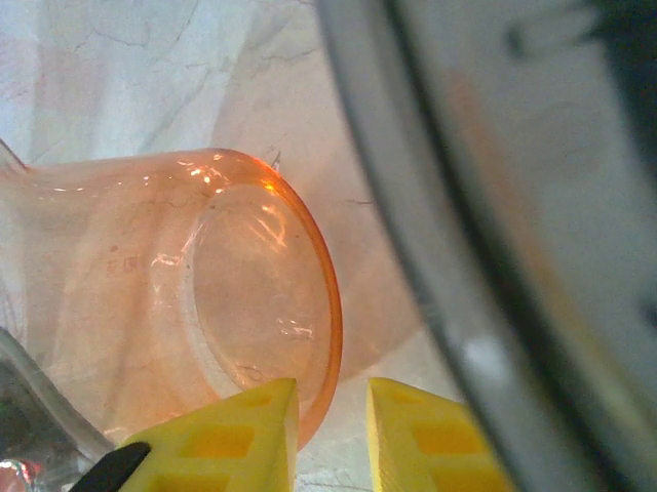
- Quick one: the spot at pixel (157, 215) or the spot at pixel (522, 264), which is farther out from the camera?
= spot at pixel (157, 215)
- How far away does the spot at pixel (596, 198) sit from the point where this was shot (millimeters)? Number only.
= 78
- Is the spot at pixel (598, 440) nearer the camera than the spot at pixel (421, 325), or is it the reverse?
= spot at pixel (598, 440)
- How far away from the viewer does the spot at pixel (491, 321) sit (millimeters)? Number only.
= 92
- Depth to the spot at pixel (327, 373), please. Measure in millimeters. Number only.
= 125
- Say how far the spot at pixel (157, 215) is from the spot at pixel (421, 325). Measure in millimeters. Number only.
= 133
